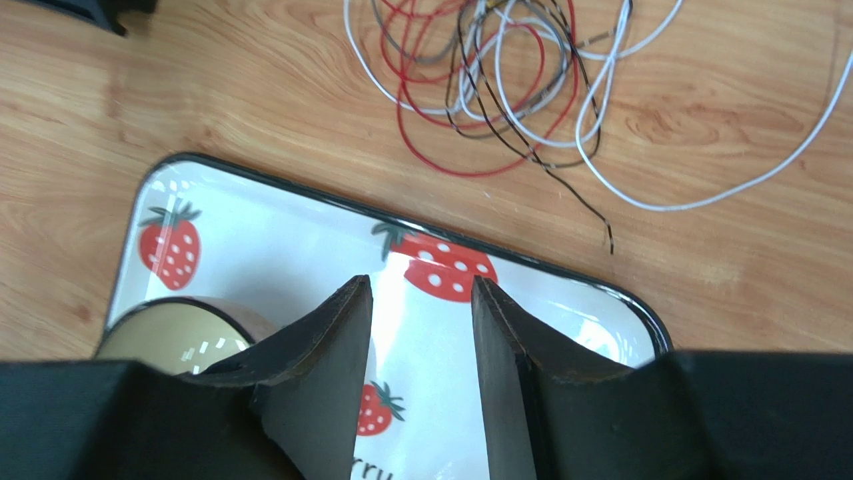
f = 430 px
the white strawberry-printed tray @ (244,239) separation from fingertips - 18.9 centimetres
